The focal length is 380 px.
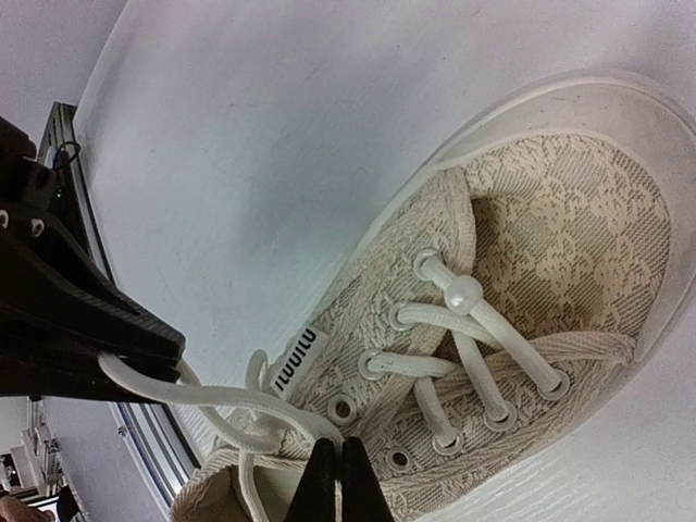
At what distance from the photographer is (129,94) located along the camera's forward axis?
31.8cm

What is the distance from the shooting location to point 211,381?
0.234 m

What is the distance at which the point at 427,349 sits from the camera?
93mm

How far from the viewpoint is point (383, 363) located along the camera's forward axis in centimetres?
9.6

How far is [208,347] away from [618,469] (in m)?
0.238

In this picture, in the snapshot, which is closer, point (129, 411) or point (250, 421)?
point (250, 421)

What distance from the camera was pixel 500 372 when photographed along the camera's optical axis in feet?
0.279

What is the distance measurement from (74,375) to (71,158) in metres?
0.460

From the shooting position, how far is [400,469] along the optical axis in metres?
0.093

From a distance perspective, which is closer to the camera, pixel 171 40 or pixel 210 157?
pixel 210 157

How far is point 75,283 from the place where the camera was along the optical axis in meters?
0.099

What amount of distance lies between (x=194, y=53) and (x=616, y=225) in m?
0.300

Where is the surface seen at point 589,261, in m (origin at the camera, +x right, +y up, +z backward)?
(0.067, 0.000, -0.086)

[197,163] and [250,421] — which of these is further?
[197,163]

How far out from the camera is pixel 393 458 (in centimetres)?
9.4

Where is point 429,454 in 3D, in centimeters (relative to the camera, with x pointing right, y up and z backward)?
(2.4, -5.3, -9.2)

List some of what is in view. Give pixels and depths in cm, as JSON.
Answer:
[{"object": "shoe", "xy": [544, 218], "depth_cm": 9.5}]

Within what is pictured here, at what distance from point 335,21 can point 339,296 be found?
0.156 meters
